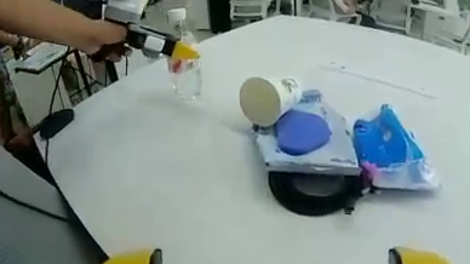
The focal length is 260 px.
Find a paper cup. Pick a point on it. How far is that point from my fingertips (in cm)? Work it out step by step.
Where the fingertips would meet: pixel (295, 245), depth ≈ 12.8 cm
Paper cup: pixel (267, 98), depth ≈ 34.5 cm
Ahead = object depth - fingertip depth = 34.5 - 12.8 = 21.7 cm
Right of the fingertips ≈ -2.1 cm
Down from the fingertips ≈ -11.4 cm
Distance = √(ahead² + right² + down²) = √(21.7² + (-2.1)² + (-11.4)²) = 24.6 cm
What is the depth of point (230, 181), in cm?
30.8
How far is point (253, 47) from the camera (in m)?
0.730
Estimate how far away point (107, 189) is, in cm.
29.1
